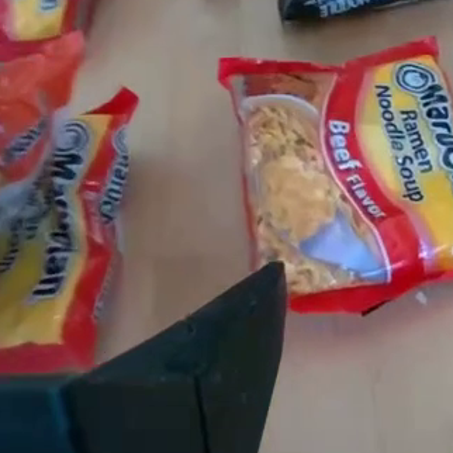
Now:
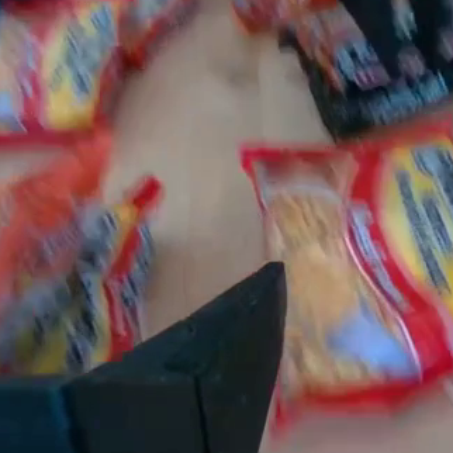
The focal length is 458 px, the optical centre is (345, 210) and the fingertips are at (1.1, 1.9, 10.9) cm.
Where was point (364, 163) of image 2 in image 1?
[343, 76]
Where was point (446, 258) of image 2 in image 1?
[422, 169]
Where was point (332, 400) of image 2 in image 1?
[307, 302]
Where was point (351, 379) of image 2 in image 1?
[325, 284]
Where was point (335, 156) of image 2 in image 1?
[314, 69]
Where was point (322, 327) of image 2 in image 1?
[297, 232]
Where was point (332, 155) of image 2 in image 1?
[311, 68]
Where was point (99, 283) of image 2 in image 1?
[73, 192]
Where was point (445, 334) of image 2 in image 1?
[418, 244]
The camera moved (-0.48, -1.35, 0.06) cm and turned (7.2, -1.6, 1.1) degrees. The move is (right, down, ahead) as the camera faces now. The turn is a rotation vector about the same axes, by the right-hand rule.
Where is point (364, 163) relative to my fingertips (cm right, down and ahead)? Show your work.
Same point in image 1: (343, 76)
Lens distortion: small
With the camera's turn undone = (343, 76) rotated by (-7.2, 1.6, -1.1) degrees = (354, 136)
Parallax in y = 136 - 163 = -27 px
Pixels from centre = 136 - 210 = -74 px
Depth = (focal length × move down - pixels from centre × move ahead) / parallax = (458 × (-1.35) - (-74) × 0.06) / (-27) = (-618.3 - (-4.44)) / (-27) = -613.86 / (-27) = 22.7 cm
Right of the camera = (x - centre x) × depth / focal length = (364 - 345) × 22.7 / 458 = 0.9 cm
Down from the camera = (y - centre y) × depth / focal length = (163 - 210) × 22.7 / 458 = -2.3 cm
Offset = (right, down, depth) - fingertips = (0.9, -2.3, 22.7) - (1.1, 1.9, 10.9) = (-0.2, -4.2, 11.8) cm
Is that point where the fingertips would close? no
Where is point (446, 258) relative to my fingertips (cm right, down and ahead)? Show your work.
Same point in image 1: (422, 169)
Lens distortion: small
With the camera's turn undone = (422, 169) rotated by (-7.2, 1.6, -1.1) degrees = (435, 225)
Parallax in y = 225 - 258 = -33 px
Pixels from centre = 225 - 210 = 15 px
Depth = (focal length × move down - pixels from centre × move ahead) / parallax = (458 × (-1.35) - 15 × 0.06) / (-33) = (-618.3 - 0.9) / (-33) = -619.2 / (-33) = 18.8 cm
Right of the camera = (x - centre x) × depth / focal length = (446 - 345) × 18.8 / 458 = 4.1 cm
Down from the camera = (y - centre y) × depth / focal length = (258 - 210) × 18.8 / 458 = 2.0 cm
Offset = (right, down, depth) - fingertips = (4.1, 2.0, 18.8) - (1.1, 1.9, 10.9) = (3.0, 0.1, 7.9) cm
Is that point where the fingertips would close? no
